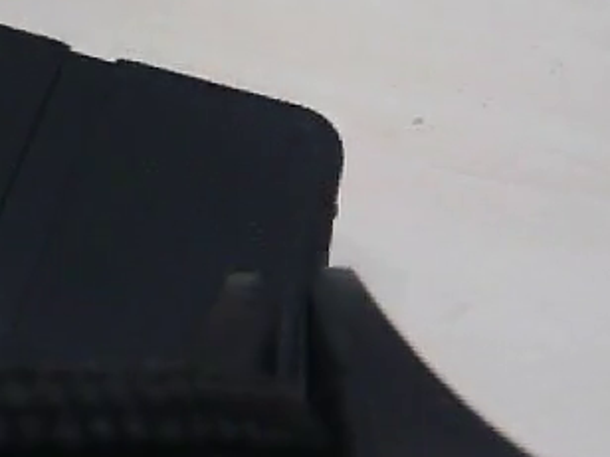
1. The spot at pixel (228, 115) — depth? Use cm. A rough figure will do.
24
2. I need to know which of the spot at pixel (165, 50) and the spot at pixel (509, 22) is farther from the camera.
spot at pixel (509, 22)
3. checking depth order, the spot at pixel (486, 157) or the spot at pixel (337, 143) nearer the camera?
spot at pixel (337, 143)
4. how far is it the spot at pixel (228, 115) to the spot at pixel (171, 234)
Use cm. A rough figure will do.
4
